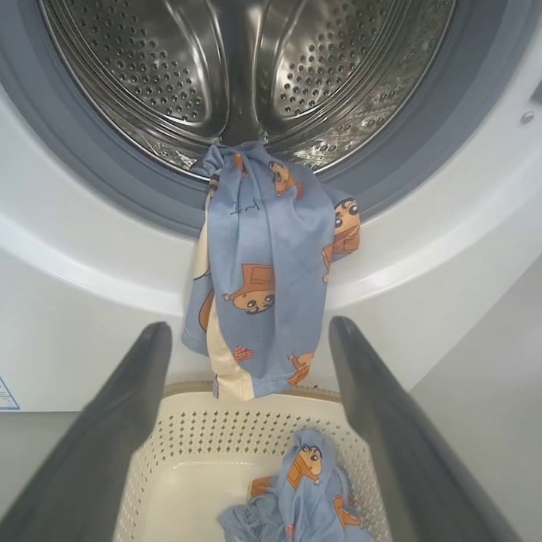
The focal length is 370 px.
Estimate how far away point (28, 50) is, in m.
0.198
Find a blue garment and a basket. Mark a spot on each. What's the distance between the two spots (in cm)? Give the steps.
Blue garment: pixel (276, 223), depth ≈ 28.1 cm
Basket: pixel (219, 441), depth ≈ 45.3 cm
Gap across the image ≈ 24.4 cm
Depth gap = 45.3 - 28.1 = 17.2 cm
Straight-line distance = √(gap across the image² + depth gap²) = √(24.4² + 17.2²) = 29.9 cm
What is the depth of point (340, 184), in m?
0.322
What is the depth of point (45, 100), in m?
0.216
